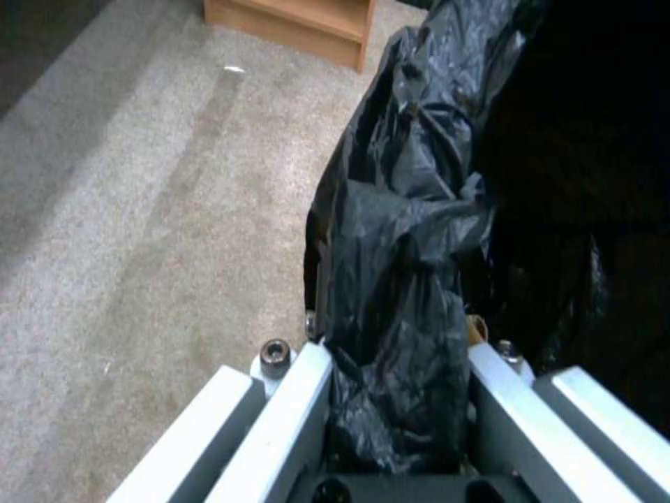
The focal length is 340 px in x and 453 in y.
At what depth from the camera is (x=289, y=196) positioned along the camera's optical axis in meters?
0.63

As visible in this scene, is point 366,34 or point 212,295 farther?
point 366,34

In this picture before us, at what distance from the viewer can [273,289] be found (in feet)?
1.75

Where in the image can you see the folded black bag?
(398, 279)

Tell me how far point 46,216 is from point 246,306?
319 millimetres

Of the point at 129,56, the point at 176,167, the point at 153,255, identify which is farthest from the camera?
the point at 129,56

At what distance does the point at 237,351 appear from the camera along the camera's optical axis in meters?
0.47

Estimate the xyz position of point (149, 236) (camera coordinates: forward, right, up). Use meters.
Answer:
(0.529, -0.286, 0.017)

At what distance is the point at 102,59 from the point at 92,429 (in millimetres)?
586

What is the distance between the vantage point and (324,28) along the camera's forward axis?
0.81m

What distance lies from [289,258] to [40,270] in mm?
346

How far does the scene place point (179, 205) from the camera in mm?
568

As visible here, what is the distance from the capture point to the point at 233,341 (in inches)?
18.92

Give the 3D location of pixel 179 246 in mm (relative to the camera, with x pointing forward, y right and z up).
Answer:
(532, -240, 6)

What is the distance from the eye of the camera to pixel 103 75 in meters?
0.69

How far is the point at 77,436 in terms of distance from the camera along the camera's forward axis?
0.39 m

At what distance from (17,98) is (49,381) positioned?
0.45 m

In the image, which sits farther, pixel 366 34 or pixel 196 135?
pixel 366 34
